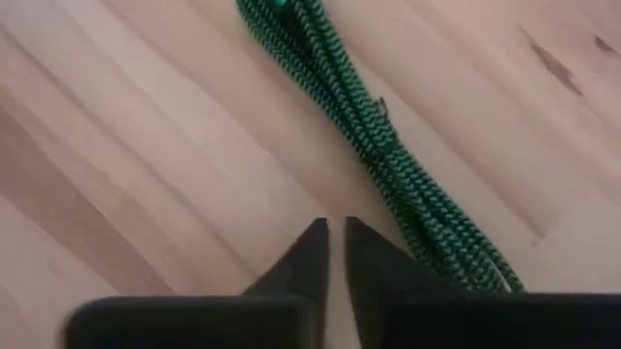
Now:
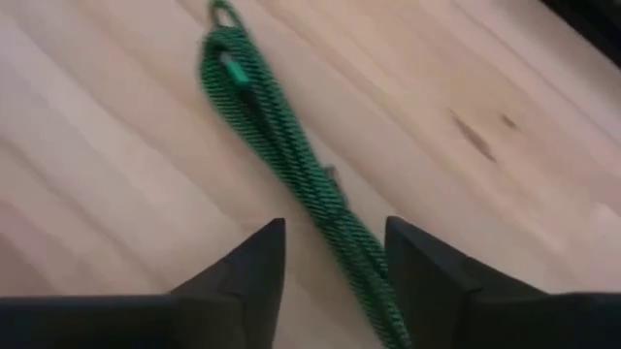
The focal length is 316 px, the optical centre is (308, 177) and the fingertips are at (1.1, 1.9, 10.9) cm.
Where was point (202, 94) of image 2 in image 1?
[244, 26]
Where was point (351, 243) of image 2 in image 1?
[402, 180]
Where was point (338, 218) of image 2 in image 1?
[388, 152]
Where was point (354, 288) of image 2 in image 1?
[403, 228]
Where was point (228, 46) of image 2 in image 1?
out of view
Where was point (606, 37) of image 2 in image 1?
out of view
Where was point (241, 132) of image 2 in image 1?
[281, 60]
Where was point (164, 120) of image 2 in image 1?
[206, 55]
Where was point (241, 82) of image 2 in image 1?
[280, 4]
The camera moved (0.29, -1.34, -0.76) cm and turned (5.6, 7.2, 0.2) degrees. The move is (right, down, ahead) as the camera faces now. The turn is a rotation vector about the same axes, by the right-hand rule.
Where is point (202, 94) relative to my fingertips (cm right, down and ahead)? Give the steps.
Same point in image 1: (244, 26)
Lens distortion: small
Without the rotation = (244, 26) rotated by (-5.6, -7.2, -0.2) degrees = (204, 58)
Parallax in y = 58 - 94 = -36 px
Pixels from centre = 58 - 177 = -119 px
Depth = (focal length × move down - pixels from centre × move ahead) / parallax = (316 × (-1.34) - (-119) × (-0.76)) / (-36) = (-423.44 - 90.44) / (-36) = -513.88 / (-36) = 14.3 cm
Right of the camera = (x - centre x) × depth / focal length = (202 - 308) × 14.3 / 316 = -4.8 cm
Down from the camera = (y - centre y) × depth / focal length = (94 - 177) × 14.3 / 316 = -3.8 cm
Offset = (right, down, depth) - fingertips = (-4.8, -3.8, 14.3) - (1.1, 1.9, 10.9) = (-5.9, -5.7, 3.4) cm
Between the fingers? no
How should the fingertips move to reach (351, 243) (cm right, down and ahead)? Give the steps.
Same point in image 1: (402, 180)
Lens distortion: small
Without the rotation = (402, 180) rotated by (-5.6, -7.2, -0.2) degrees = (361, 210)
Parallax in y = 210 - 243 = -33 px
Pixels from centre = 210 - 177 = 33 px
Depth = (focal length × move down - pixels from centre × move ahead) / parallax = (316 × (-1.34) - 33 × (-0.76)) / (-33) = (-423.44 - (-25.08)) / (-33) = -398.36 / (-33) = 12.1 cm
Right of the camera = (x - centre x) × depth / focal length = (351 - 308) × 12.1 / 316 = 1.6 cm
Down from the camera = (y - centre y) × depth / focal length = (243 - 177) × 12.1 / 316 = 2.5 cm
Offset = (right, down, depth) - fingertips = (1.6, 2.5, 12.1) - (1.1, 1.9, 10.9) = (0.5, 0.6, 1.2) cm
Between the fingers? maybe
